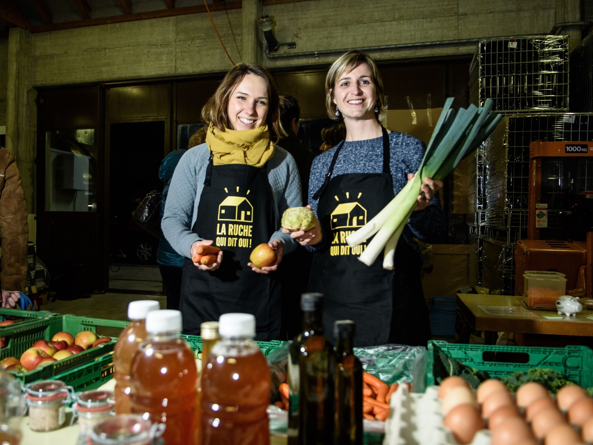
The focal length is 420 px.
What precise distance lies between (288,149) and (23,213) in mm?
1572

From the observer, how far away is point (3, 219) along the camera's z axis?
229 cm

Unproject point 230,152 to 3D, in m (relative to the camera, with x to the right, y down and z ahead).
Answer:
(-0.30, -0.32, 1.89)

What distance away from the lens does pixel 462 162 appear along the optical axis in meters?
5.55

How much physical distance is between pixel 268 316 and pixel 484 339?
2193mm

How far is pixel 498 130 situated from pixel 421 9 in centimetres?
209

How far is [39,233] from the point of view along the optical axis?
734 centimetres

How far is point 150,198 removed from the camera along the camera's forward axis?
3090 millimetres

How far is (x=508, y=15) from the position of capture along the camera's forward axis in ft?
17.7

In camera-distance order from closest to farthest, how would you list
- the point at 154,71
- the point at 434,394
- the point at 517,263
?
the point at 434,394 → the point at 517,263 → the point at 154,71

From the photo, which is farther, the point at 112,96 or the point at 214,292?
the point at 112,96

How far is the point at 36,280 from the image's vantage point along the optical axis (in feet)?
19.1

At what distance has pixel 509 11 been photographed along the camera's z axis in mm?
5373

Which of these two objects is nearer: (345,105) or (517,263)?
(345,105)

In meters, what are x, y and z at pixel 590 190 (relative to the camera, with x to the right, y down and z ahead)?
(2.74, -0.30, 3.98)

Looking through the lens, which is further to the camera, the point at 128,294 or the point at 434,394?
the point at 128,294

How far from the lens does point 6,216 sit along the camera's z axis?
229cm

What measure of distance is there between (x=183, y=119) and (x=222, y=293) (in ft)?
17.4

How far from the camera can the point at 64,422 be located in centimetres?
95

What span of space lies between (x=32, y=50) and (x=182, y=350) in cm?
847

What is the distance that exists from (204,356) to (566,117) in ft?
15.8

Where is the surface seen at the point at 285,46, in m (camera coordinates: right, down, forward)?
(-0.16, -2.53, 6.06)

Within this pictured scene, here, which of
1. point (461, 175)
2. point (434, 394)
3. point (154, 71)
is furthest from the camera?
point (154, 71)
